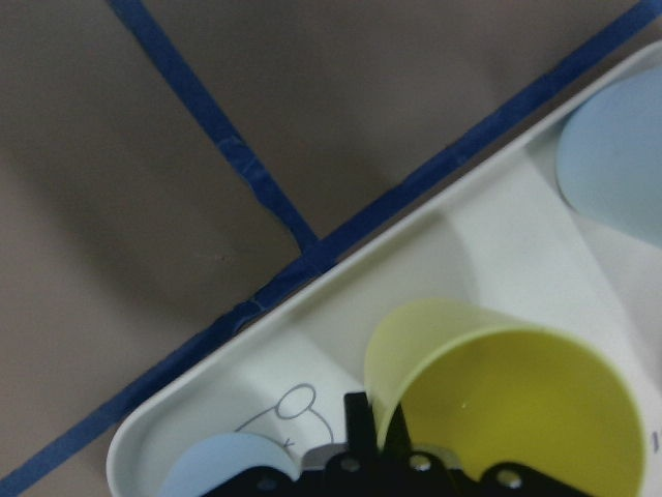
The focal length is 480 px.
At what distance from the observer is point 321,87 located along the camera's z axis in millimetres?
190

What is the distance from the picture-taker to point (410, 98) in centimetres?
19.5

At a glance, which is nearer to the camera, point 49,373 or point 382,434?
point 382,434

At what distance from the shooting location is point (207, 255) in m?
0.198

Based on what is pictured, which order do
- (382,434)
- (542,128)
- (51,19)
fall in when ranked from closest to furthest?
(382,434), (51,19), (542,128)

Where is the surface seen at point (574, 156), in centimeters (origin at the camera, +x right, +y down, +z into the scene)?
(9.2, -3.6, 19.0)

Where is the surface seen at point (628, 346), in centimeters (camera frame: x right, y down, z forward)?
(13.6, 4.6, 22.7)

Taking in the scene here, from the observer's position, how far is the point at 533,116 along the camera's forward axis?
0.202 m

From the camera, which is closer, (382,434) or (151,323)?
(382,434)

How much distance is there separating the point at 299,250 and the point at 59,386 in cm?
11.6

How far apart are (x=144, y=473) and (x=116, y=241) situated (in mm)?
103

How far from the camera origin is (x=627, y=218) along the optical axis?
0.551 feet

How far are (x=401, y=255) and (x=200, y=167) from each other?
0.090 metres

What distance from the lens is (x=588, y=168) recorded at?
18.2 centimetres

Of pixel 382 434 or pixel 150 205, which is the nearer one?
pixel 382 434

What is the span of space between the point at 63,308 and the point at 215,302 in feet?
0.198

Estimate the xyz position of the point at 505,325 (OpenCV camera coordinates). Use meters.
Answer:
(0.054, 0.025, 0.157)

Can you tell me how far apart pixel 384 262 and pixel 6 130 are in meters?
0.154

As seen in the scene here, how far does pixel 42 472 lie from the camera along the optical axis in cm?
20.9

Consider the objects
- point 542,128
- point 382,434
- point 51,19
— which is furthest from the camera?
point 542,128

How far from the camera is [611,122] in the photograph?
17.0cm

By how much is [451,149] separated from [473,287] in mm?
60

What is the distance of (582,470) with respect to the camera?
16.5 cm
